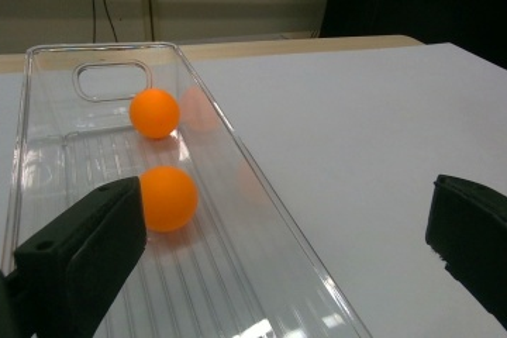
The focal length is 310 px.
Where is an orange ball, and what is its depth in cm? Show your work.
Pixel: (154, 111)
Edges: (130, 113), (179, 113)
Span in the image = 179 - 130 = 49 px
Real span ≈ 3.8 cm
Depth = focal length · real span / span in the image = 310 · 3.8 / 49 = 24.0 cm
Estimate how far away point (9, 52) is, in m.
1.188
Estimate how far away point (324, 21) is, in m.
1.464
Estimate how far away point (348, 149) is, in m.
0.296
